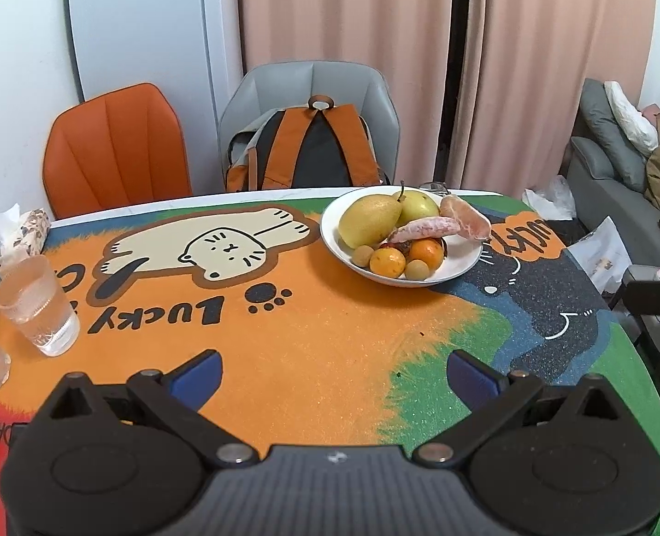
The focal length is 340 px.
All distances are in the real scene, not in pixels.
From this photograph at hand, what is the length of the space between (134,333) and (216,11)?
0.97 meters

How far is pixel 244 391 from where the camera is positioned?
11.86 inches

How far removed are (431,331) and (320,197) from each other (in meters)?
0.30

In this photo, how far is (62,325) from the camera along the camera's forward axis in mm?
318

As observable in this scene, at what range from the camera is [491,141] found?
5.260 ft

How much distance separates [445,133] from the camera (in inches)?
65.88

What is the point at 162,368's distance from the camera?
315 mm

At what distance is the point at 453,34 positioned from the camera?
128.9 centimetres

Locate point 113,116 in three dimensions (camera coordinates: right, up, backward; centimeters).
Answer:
(-68.8, 48.0, -85.3)

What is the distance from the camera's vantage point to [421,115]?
5.000 feet

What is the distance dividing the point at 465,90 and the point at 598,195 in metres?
0.94

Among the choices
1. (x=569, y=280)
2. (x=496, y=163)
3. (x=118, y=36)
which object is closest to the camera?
(x=569, y=280)

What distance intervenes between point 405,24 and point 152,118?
3.685 feet

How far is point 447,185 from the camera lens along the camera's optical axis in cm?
180.6

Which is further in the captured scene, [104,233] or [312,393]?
[104,233]

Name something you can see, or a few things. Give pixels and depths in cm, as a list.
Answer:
- table mat [320, 340]: 34.7 cm
- backpack [315, 148]: 76.6 cm
- tabletop [293, 345]: 34.2 cm
- curtains [348, 20]: 120.8 cm

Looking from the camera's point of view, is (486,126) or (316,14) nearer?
(316,14)

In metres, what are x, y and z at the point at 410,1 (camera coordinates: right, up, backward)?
(0.347, 1.172, -1.141)
